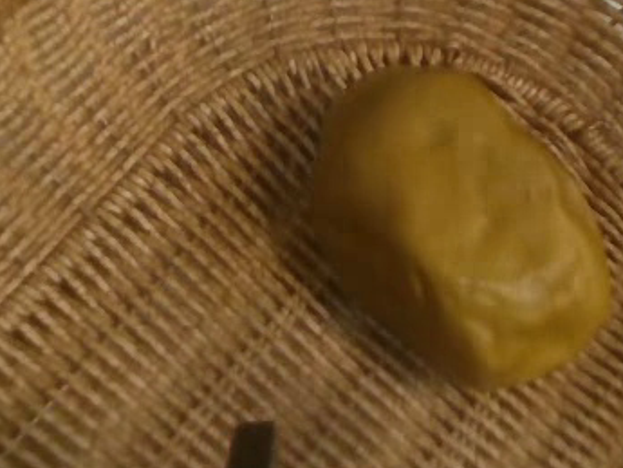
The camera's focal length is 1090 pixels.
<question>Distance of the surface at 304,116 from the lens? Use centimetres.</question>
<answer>In this image, the depth of the surface at 304,116 is roughly 33.8 cm.</answer>
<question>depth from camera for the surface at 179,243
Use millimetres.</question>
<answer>From the viewpoint of this photo, the surface at 179,243 is 316 mm away.</answer>
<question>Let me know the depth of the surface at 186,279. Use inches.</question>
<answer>Along the camera's viewing axis, the surface at 186,279 is 12.3 in out.</answer>
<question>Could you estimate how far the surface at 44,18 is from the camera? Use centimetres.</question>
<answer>The surface at 44,18 has a depth from the camera of 29.5 cm.</answer>
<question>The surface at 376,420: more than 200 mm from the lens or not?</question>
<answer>yes</answer>
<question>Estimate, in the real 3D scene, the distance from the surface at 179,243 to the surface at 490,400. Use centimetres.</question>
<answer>As the crow flies, the surface at 179,243 to the surface at 490,400 is 10.1 cm.</answer>
